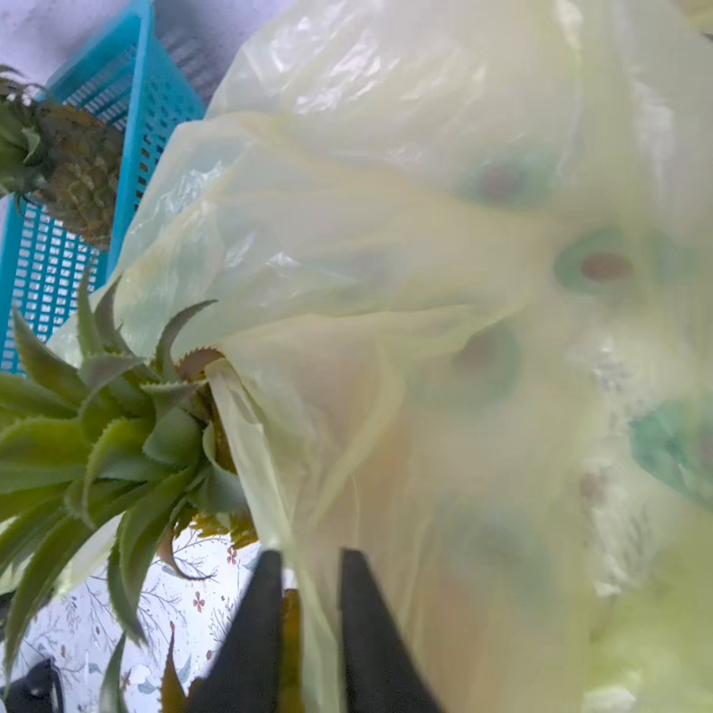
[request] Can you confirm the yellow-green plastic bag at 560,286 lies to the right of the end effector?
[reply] Yes.
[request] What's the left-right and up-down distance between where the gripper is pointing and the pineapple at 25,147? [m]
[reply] 0.201 metres to the left / 0.081 metres up.
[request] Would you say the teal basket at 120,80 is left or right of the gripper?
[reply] Left.
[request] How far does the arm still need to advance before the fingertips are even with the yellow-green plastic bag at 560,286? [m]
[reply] 0.127 metres.
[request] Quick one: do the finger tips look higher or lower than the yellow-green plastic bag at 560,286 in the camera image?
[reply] Lower.
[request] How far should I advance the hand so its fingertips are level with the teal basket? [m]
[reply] 0.377 metres.
